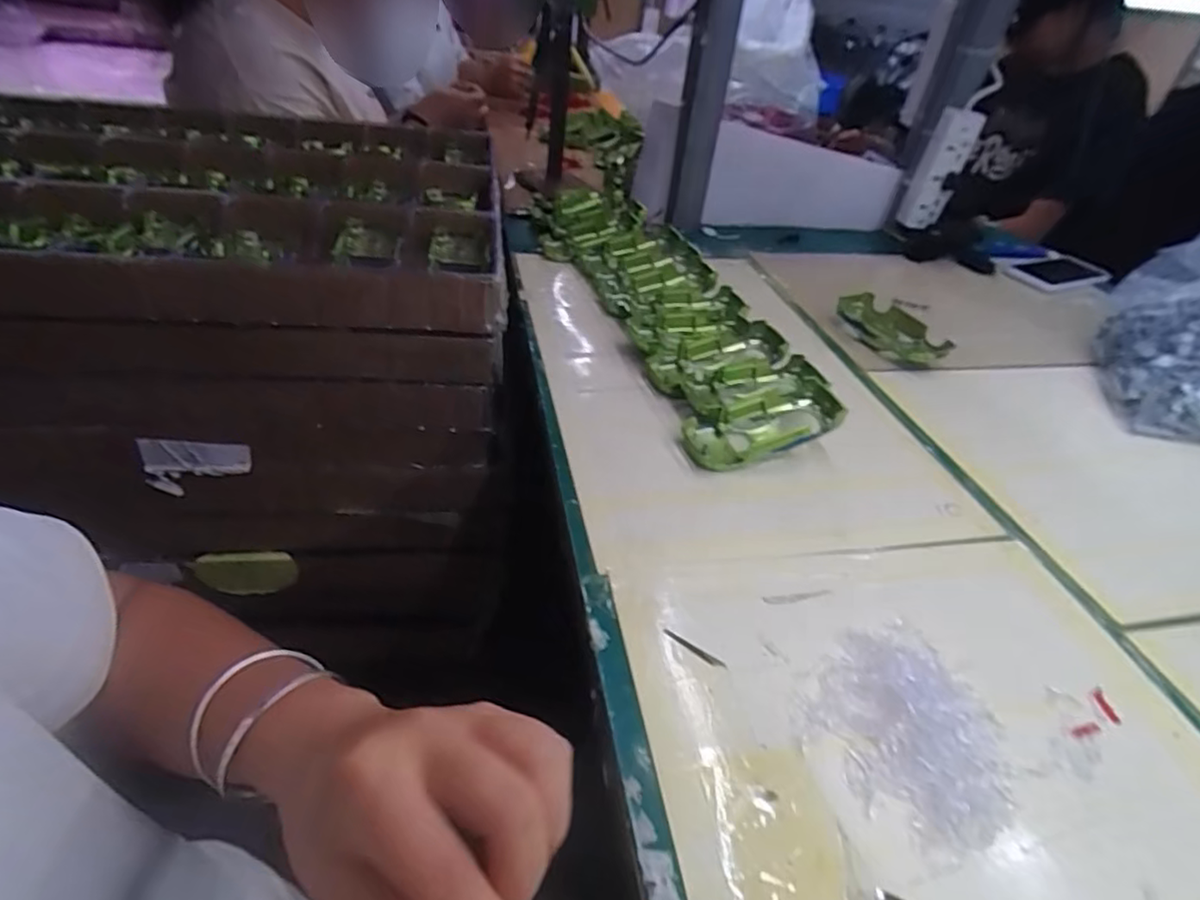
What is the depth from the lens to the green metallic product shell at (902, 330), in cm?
70.1
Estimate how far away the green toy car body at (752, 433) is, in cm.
52.0
